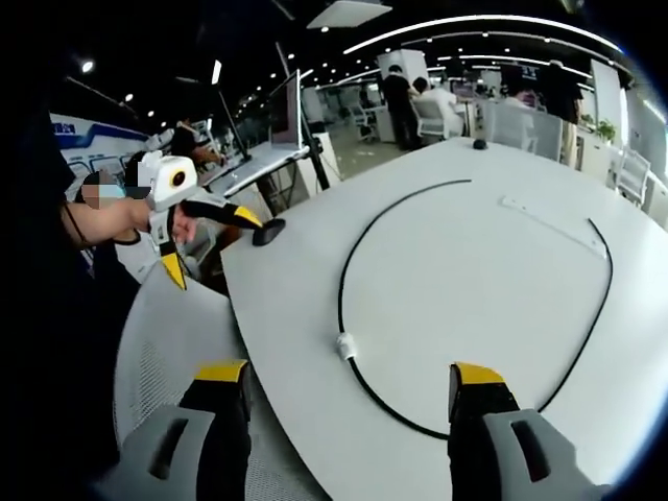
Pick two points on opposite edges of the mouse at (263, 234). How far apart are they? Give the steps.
Actual span ≈ 9.0 cm
Edges: (253, 245), (279, 219)
Span in pixels = √((279 − 253)² + (245 − 219)²) = 37 px
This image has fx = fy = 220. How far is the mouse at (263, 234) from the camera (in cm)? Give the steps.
Distance from the camera = focal length × actual span / span in pixels = 220 × 9.0 / 37 = 53.5 cm
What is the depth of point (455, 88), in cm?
224.0
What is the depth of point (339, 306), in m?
0.305
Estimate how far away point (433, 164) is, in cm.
65.0
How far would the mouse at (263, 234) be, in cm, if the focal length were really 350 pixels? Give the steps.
Distance from the camera = focal length × actual span / span in pixels = 350 × 9.0 / 37 = 85.1 cm
